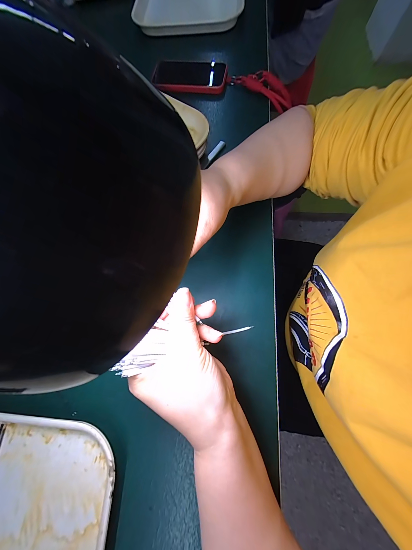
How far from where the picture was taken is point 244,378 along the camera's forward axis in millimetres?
222

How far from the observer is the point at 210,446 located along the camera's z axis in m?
0.128

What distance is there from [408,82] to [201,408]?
301 mm

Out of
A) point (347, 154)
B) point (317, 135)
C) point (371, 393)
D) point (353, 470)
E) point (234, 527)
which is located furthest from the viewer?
point (317, 135)

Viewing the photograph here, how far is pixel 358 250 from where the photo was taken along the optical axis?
187mm

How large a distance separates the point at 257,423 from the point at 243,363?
0.060 m

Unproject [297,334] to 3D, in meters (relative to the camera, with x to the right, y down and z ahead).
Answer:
(0.143, 0.093, 0.306)

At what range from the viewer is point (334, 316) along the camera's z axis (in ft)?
0.658

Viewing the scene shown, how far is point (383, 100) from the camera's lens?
17.5 cm

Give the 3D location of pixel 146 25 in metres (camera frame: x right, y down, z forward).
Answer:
(-0.123, -0.509, 0.401)

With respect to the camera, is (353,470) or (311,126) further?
(311,126)

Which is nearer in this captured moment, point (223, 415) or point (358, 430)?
point (223, 415)

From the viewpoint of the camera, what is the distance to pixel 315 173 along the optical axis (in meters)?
0.242

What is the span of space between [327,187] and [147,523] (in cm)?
41.1

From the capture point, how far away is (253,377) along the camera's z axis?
22.1cm

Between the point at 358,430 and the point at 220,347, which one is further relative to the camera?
the point at 220,347

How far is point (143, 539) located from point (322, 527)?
1.054 meters

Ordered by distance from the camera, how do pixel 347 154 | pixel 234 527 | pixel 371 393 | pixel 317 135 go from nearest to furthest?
pixel 234 527, pixel 371 393, pixel 347 154, pixel 317 135

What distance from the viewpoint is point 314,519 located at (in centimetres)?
76.6

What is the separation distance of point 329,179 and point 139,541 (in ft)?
1.391

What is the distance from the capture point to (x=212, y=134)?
13.02 inches

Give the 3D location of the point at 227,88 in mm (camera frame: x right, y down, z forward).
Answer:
(41, -344, 363)

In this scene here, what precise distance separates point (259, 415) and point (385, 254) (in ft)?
0.646
